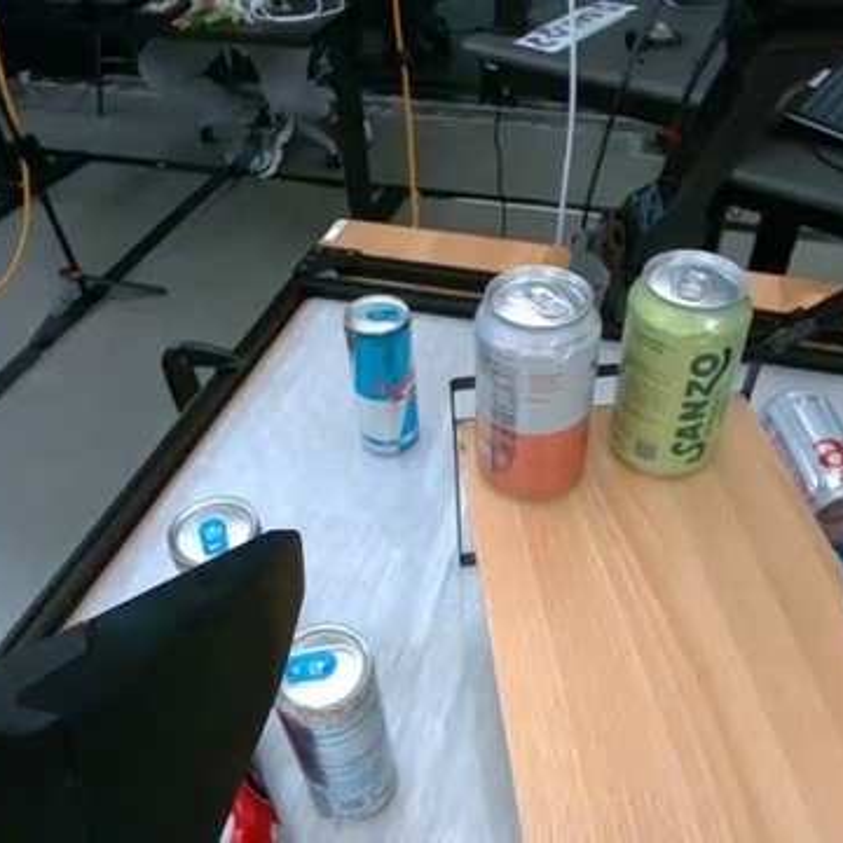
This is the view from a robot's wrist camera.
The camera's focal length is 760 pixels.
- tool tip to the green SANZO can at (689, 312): 294 mm
